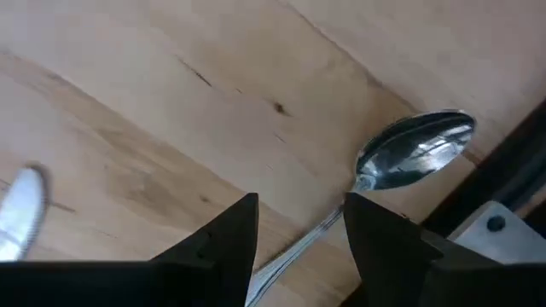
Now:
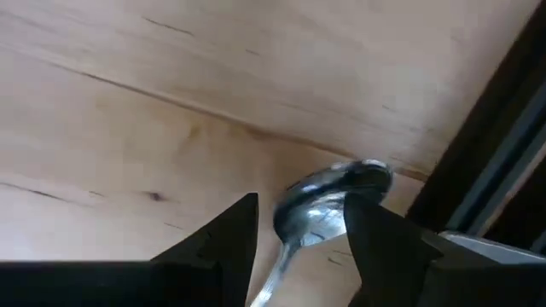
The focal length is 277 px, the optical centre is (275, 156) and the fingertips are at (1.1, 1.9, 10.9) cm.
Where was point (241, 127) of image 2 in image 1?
[363, 72]
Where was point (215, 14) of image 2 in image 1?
out of view
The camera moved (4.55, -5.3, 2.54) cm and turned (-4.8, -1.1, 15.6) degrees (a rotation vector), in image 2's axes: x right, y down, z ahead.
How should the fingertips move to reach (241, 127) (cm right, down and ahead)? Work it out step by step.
Same point in image 1: (363, 72)
Lens distortion: small
Without the rotation = (363, 72) rotated by (4.8, 1.1, -15.6) degrees = (342, 23)
Disparity in y = 23 − 127 = -104 px
Pixels from centre = 23 − 156 = -133 px
Depth = (focal length × move down − pixels from centre × move ahead) ÷ disparity = (277 × (-5.3) − (-133) × 2.54) ÷ (-104) = (-1468.1 − (-337.82)) ÷ (-104) = -1130.28 ÷ (-104) = 10.9 cm
Right of the camera = (x − centre x) × depth ÷ focal length = (241 − 275) × 10.9 ÷ 277 = -1.3 cm
Down from the camera = (y − centre y) × depth ÷ focal length = (127 − 156) × 10.9 ÷ 277 = -1.1 cm
Offset = (right, down, depth) − fingertips = (-1.3, -1.1, 10.9) − (1.1, 1.9, 10.9) = (-2.4, -3.0, 0.0) cm
If I closed now, would that point be between the fingertips? no
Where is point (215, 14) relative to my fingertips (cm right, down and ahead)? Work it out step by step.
Same point in image 1: out of view, so can't triangulate
Depth by eye ≈ 9.2 cm
Right of the camera = (x − centre x) × depth ÷ focal length = (215 − 275) × 9.2 ÷ 277 = -2.0 cm
Down from the camera = (y − centre y) × depth ÷ focal length = (14 − 156) × 9.2 ÷ 277 = -4.7 cm
Offset = (right, down, depth) − fingertips = (-2.0, -4.7, 9.2) − (1.1, 1.9, 10.9) = (-3.1, -6.6, -1.7) cm
If I closed now, would that point be between the fingertips? no
